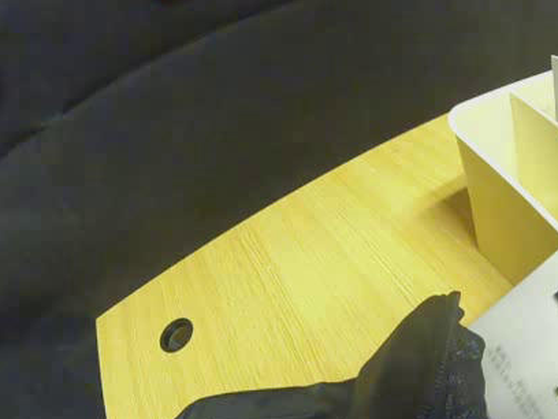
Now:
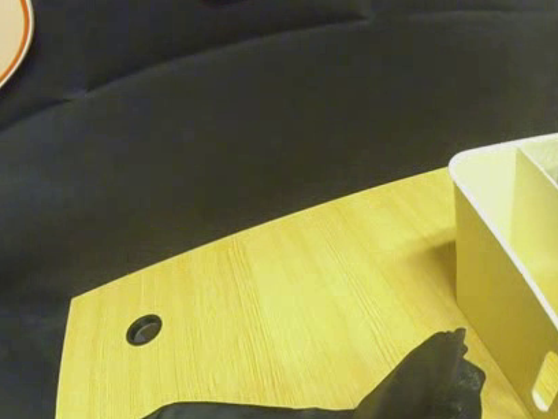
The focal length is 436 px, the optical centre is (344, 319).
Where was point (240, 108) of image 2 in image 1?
[220, 100]
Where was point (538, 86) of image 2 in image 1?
[510, 29]
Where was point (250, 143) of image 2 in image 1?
[238, 131]
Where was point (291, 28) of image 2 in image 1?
[252, 12]
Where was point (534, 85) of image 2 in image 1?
[506, 28]
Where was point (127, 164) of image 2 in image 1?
[121, 176]
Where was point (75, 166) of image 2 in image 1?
[69, 188]
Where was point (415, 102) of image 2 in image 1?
[391, 62]
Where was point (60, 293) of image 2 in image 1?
[84, 316]
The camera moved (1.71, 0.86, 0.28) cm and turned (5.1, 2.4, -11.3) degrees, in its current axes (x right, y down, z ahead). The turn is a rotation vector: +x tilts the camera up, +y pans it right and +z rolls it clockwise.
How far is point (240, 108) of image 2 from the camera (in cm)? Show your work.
Match in image 1: (220, 100)
Lens distortion: too large to triangulate
Estimated depth ≈ 47.4 cm
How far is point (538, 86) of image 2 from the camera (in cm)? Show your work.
Match in image 1: (510, 29)
Lens distortion: too large to triangulate
Estimated depth ≈ 55.7 cm
